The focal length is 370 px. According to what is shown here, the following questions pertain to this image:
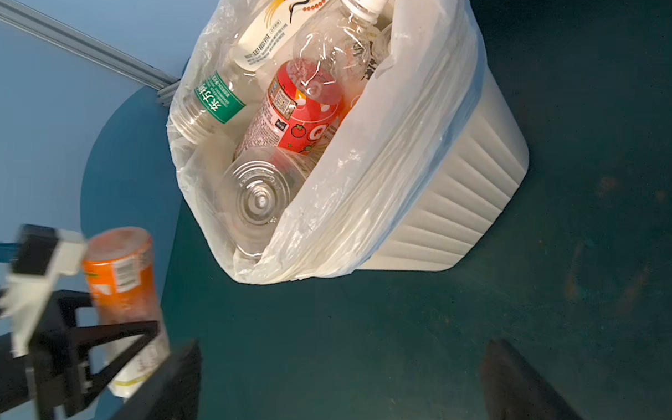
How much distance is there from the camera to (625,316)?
359 millimetres

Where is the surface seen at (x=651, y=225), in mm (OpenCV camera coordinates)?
(293, 12, 355)

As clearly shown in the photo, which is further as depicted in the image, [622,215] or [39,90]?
[39,90]

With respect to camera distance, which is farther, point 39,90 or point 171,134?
point 39,90

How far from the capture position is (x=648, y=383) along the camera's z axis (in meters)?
0.343

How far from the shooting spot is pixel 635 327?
0.353 m

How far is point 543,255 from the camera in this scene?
15.93 inches

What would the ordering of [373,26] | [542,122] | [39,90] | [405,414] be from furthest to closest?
1. [39,90]
2. [405,414]
3. [542,122]
4. [373,26]

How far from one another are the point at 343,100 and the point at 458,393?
0.325 meters

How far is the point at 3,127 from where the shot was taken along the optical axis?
0.673 meters

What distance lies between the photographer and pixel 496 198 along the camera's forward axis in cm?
38.8

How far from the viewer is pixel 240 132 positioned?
14.43 inches

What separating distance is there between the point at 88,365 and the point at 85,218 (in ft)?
1.771

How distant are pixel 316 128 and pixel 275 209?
0.094 m

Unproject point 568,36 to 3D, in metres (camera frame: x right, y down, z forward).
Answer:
(0.274, -0.192, 0.421)

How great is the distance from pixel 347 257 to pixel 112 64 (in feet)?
2.615

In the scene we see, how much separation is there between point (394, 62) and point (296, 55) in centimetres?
13.0

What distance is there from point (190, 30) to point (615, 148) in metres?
0.691

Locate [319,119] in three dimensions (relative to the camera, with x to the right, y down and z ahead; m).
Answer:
(-0.013, -0.071, 0.299)

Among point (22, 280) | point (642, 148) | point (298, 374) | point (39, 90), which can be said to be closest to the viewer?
point (22, 280)

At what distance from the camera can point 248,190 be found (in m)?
0.244

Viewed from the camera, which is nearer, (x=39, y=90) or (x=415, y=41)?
(x=415, y=41)

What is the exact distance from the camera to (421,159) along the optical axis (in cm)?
23.5
